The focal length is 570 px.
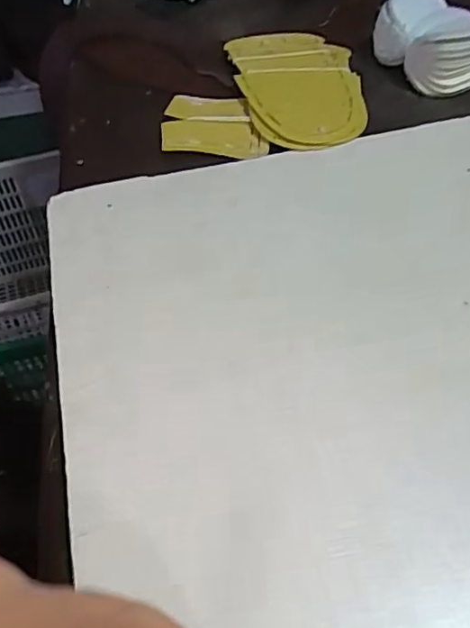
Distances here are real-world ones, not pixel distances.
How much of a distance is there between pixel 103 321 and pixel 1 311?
2.403 feet

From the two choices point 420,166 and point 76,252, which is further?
point 420,166

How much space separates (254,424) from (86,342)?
0.11 metres

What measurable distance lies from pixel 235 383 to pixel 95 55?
41.9 centimetres

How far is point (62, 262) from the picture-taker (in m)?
0.37

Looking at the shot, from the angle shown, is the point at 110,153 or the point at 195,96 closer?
the point at 195,96

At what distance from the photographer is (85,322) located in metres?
0.34

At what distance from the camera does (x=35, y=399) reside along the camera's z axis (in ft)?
3.15

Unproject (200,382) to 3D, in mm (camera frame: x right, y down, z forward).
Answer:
(-19, 37, 308)

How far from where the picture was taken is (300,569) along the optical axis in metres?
0.25

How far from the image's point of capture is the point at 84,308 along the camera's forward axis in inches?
13.59

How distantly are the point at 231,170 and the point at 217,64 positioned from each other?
15.7 cm

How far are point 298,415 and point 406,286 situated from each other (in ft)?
0.37

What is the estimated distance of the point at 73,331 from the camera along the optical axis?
0.33 meters

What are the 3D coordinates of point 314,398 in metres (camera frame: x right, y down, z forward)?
(0.043, 0.045, 0.304)

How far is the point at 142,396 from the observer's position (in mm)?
303

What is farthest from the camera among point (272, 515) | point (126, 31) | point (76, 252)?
point (126, 31)

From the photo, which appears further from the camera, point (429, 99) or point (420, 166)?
point (429, 99)

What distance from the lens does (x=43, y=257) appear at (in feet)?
4.83

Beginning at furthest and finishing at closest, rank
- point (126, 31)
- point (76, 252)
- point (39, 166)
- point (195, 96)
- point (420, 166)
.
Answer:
1. point (39, 166)
2. point (126, 31)
3. point (195, 96)
4. point (420, 166)
5. point (76, 252)

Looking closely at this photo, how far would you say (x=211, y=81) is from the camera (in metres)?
0.52

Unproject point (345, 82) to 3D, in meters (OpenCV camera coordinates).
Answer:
(0.094, -0.197, 0.501)
